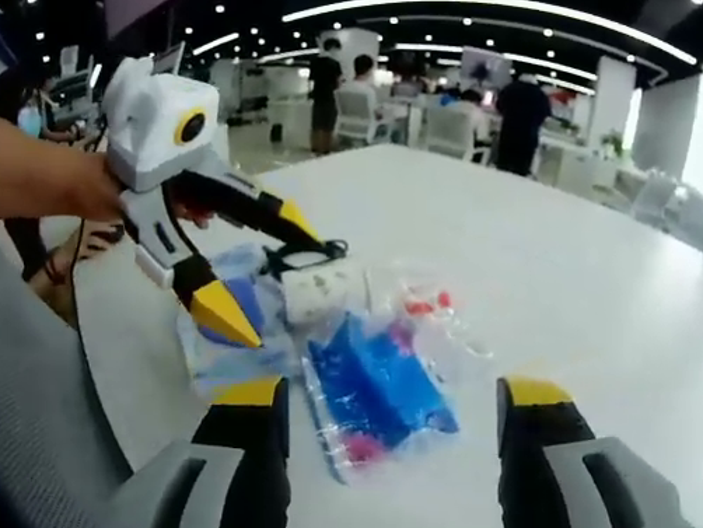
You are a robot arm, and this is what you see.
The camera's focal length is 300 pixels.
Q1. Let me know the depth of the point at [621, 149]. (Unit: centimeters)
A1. About 193.2 cm.

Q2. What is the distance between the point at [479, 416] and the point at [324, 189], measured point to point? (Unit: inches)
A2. About 22.4 in.

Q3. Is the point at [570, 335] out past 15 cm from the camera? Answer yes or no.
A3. Yes.

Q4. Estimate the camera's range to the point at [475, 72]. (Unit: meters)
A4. About 2.549 m.

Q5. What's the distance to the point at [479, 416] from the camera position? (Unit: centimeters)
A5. About 21.4 cm.

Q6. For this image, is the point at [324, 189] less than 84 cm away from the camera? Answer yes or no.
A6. Yes.

